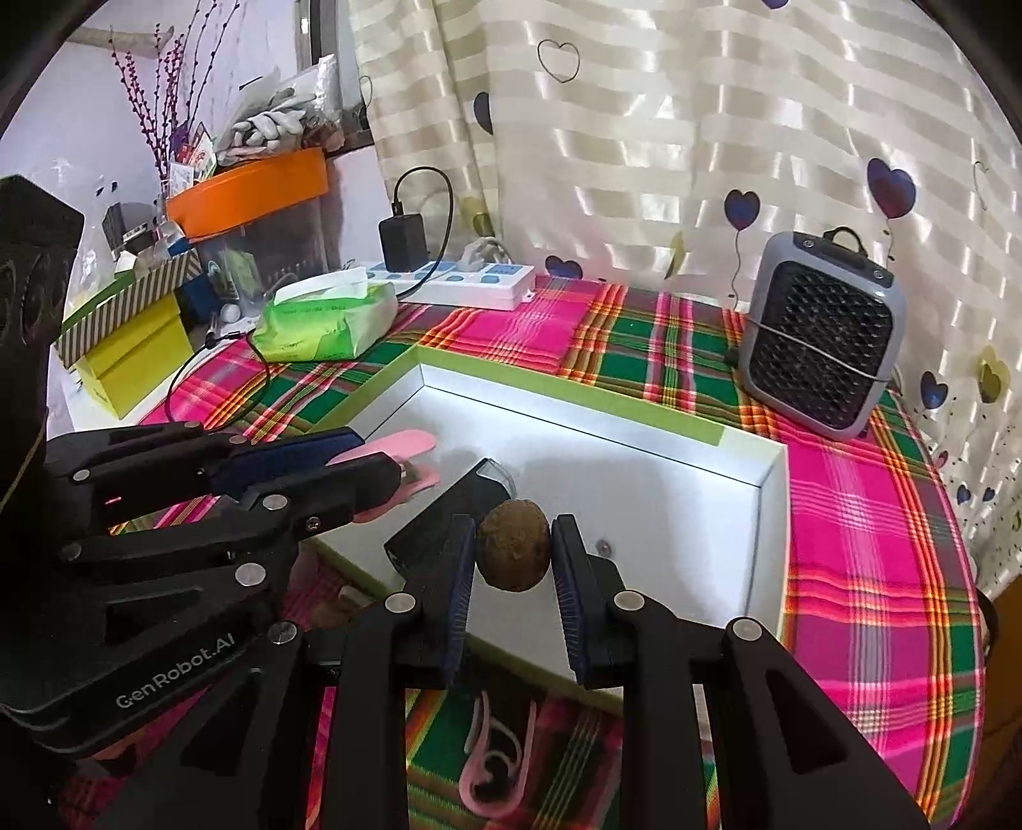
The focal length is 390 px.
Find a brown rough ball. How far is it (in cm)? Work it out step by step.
Position in the image: (512, 540)
Opposite edges: (513, 500), (513, 591)
Size in the image = 591 - 500 = 91 px
True size ≈ 2.8 cm
Distance = focal length * true size / size in the image = 390 * 2.8 / 91 = 12.0 cm
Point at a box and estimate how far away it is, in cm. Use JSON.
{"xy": [686, 497], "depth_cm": 19.7}
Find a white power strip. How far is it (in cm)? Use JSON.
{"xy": [495, 286], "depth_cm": 37.3}
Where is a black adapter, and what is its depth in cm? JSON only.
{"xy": [402, 234], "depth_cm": 39.5}
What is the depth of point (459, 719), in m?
0.122
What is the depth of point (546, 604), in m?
0.159
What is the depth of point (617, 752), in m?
0.107
